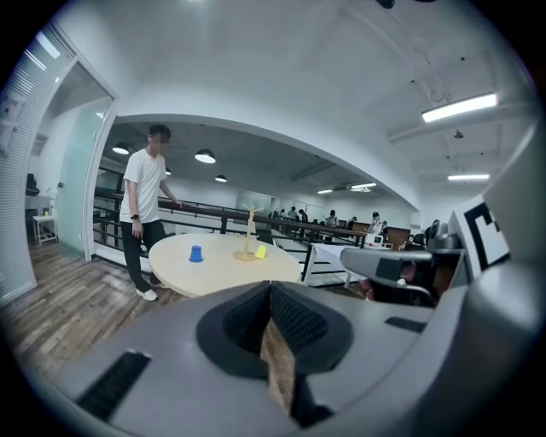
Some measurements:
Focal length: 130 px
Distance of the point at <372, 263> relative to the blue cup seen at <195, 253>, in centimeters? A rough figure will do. 73
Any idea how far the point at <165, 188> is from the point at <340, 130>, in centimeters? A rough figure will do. 280
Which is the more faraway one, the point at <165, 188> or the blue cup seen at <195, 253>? point at <165, 188>
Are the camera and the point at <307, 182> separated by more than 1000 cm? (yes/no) no
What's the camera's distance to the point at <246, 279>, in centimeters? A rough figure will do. 57
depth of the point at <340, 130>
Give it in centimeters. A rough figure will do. 185
